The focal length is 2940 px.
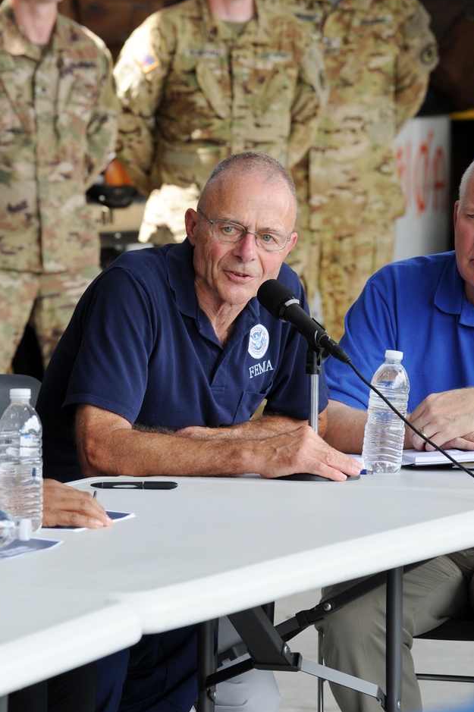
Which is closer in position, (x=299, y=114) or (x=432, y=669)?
(x=432, y=669)

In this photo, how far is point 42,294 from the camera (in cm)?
1004

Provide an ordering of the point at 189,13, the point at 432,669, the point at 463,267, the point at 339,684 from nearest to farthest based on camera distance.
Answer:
the point at 339,684
the point at 463,267
the point at 432,669
the point at 189,13

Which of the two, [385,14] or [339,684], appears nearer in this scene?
[339,684]

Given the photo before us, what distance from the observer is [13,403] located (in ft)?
15.5

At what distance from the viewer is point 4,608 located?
3.39 m

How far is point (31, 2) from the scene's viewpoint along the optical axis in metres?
9.78

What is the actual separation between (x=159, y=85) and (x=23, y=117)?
2.70 feet

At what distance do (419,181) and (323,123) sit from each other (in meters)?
2.77

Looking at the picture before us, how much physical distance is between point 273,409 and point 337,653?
3.01 feet

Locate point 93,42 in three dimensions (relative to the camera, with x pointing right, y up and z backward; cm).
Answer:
(-49, 108, -1012)

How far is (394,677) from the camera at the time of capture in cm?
454

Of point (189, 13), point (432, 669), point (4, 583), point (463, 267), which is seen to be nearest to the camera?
point (4, 583)

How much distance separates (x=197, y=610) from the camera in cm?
352

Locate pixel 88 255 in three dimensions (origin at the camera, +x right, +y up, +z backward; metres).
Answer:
(-0.52, 0.35, -10.27)

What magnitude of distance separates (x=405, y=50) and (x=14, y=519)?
24.0 feet

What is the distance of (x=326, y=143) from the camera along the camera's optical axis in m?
11.4

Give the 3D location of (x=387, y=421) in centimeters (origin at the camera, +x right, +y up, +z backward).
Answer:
(28, -12, -554)

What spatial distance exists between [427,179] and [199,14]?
4.08 meters

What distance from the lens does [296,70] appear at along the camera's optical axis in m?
10.6

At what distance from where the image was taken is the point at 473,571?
5521mm

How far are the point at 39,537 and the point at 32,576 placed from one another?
1.57 feet

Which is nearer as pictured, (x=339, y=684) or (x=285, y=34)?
(x=339, y=684)
